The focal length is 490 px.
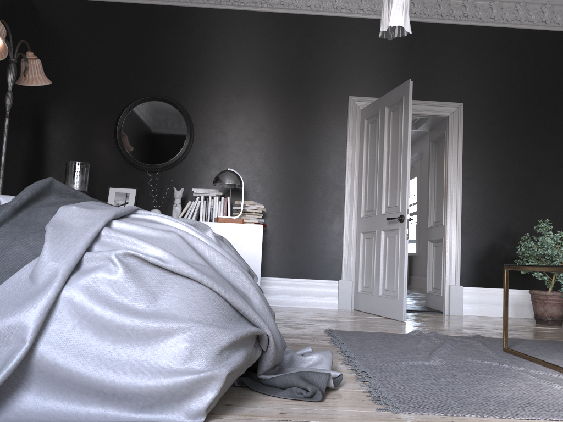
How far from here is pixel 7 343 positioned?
1.42 metres

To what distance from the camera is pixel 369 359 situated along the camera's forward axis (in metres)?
2.64

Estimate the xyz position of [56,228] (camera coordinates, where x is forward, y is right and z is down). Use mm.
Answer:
(1708, -787, 27)

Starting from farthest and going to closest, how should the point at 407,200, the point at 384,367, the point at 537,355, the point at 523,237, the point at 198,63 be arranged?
the point at 198,63
the point at 523,237
the point at 407,200
the point at 537,355
the point at 384,367

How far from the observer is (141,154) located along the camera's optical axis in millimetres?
5679

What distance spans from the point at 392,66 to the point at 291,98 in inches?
51.0

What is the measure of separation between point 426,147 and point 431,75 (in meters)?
6.37

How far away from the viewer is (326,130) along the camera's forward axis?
19.1ft

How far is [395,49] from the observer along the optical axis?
5929mm

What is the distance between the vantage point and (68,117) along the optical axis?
572 cm

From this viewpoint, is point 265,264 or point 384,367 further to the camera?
point 265,264

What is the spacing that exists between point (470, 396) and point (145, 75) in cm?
512

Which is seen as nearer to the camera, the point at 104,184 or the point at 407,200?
the point at 407,200

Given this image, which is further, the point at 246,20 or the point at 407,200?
the point at 246,20

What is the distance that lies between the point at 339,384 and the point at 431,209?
4717mm

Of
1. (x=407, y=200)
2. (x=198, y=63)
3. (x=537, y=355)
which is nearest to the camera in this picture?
(x=537, y=355)

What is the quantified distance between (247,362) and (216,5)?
202 inches

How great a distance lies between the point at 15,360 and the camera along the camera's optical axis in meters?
1.38

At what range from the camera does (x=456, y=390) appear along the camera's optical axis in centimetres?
205

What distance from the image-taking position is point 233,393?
1864mm

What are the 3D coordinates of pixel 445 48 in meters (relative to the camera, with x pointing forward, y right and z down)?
(5.95, 2.00, -2.11)

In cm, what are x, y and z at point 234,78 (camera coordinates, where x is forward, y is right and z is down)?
(583, -56, -170)

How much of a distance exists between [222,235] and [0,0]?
11.4 feet
